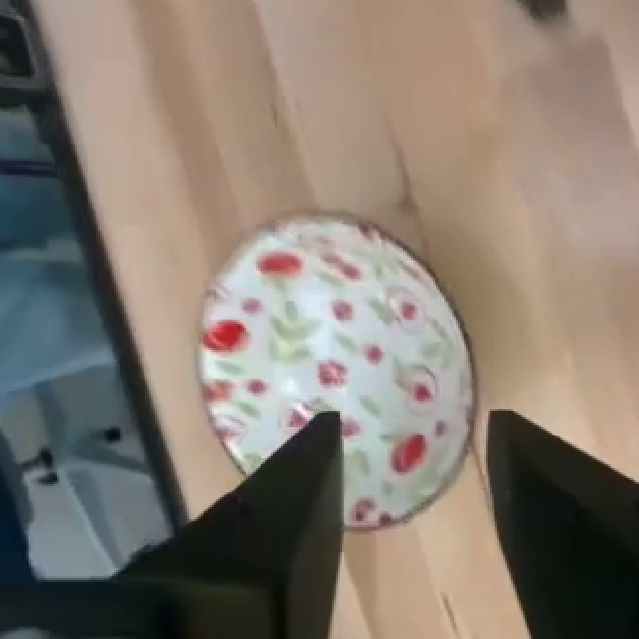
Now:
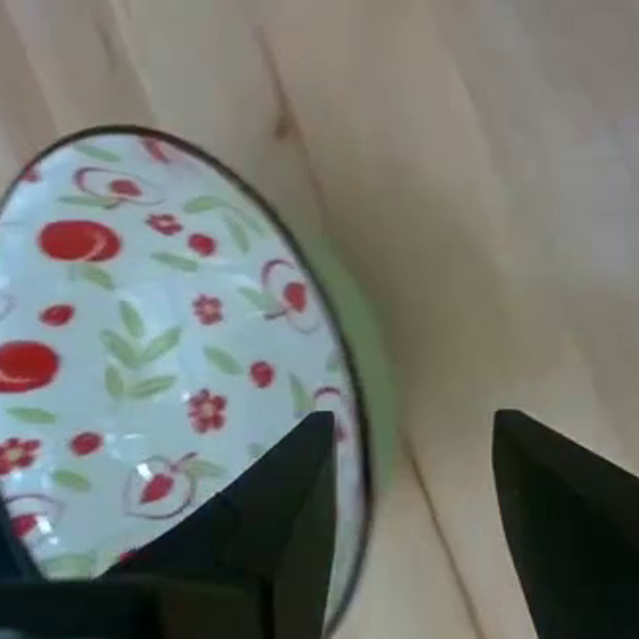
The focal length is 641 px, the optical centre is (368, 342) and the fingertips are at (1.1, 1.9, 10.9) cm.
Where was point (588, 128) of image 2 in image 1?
[591, 238]
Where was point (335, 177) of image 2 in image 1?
[438, 242]
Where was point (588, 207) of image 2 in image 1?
[586, 282]
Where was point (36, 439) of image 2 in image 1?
[231, 382]
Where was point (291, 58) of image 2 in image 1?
[418, 163]
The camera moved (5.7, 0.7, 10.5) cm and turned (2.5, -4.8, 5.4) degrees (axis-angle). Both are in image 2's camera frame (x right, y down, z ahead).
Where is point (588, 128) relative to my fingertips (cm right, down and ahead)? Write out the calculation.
In image 1: (591, 238)
Lens distortion: small
Without the rotation = (591, 238) rotated by (-2.5, 4.8, -5.4) degrees = (641, 240)
Disparity in y = 240 − 128 = 112 px
Pixels from centre = 240 − 342 = -102 px
Depth = (focal length × move down − pixels from centre × move ahead) ÷ disparity = (641 × 0.7 − (-102) × 10.5) ÷ 112 = (448.7 − (-1071)) ÷ 112 = 1519.7 ÷ 112 = 13.6 cm
Right of the camera = (x − centre x) × depth ÷ focal length = (588 − 368) × 13.6 ÷ 641 = 4.7 cm
Down from the camera = (y − centre y) × depth ÷ focal length = (128 − 342) × 13.6 ÷ 641 = -4.5 cm
Offset = (right, down, depth) − fingertips = (4.7, -4.5, 13.6) − (1.1, 1.9, 10.9) = (3.6, -6.4, 2.7) cm
If I closed now, would that point be between the fingertips? no
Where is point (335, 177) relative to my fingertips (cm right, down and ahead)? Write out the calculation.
In image 1: (438, 242)
Lens distortion: small
Without the rotation = (438, 242) rotated by (-2.5, 4.8, -5.4) degrees = (484, 261)
Disparity in x = 484 − 335 = 149 px
Pixels from centre = 484 − 368 = 116 px
Depth = (focal length × move right − pixels from centre × move ahead) ÷ disparity = (641 × 5.7 − 116 × 10.5) ÷ 149 = (3653.7 − 1218) ÷ 149 = 2435.7 ÷ 149 = 16.3 cm
Right of the camera = (x − centre x) × depth ÷ focal length = (335 − 368) × 16.3 ÷ 641 = -0.8 cm
Down from the camera = (y − centre y) × depth ÷ focal length = (177 − 342) × 16.3 ÷ 641 = -4.2 cm
Offset = (right, down, depth) − fingertips = (-0.8, -4.2, 16.3) − (1.1, 1.9, 10.9) = (-1.9, -6.1, 5.4) cm
If I closed now, would that point be between the fingertips? no
